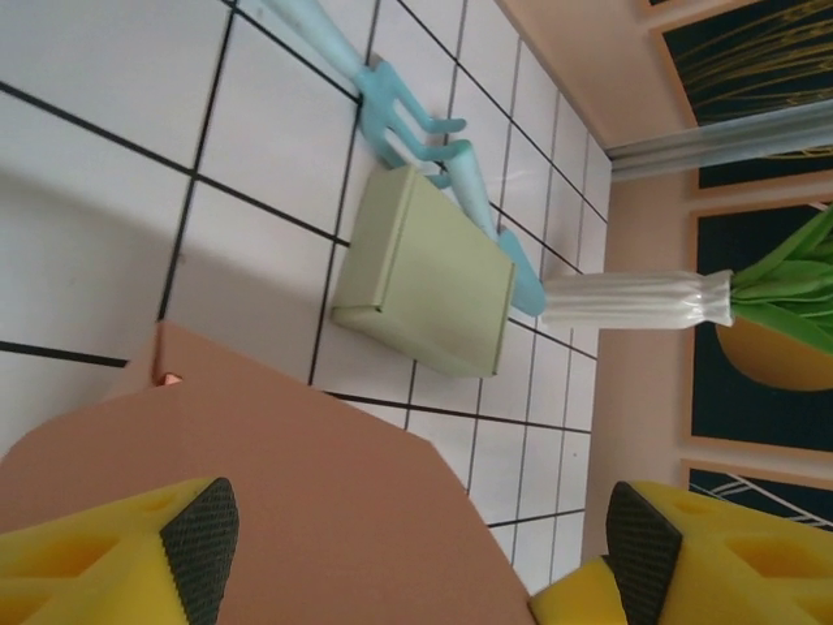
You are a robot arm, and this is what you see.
The arm's lateral step to align the jaws with the pale green folded box seen at x=423, y=274 is 0.3 cm right.
In the gripper's forward direction, the gap from the tips to the pale green folded box seen at x=423, y=274 measures 25.1 cm.
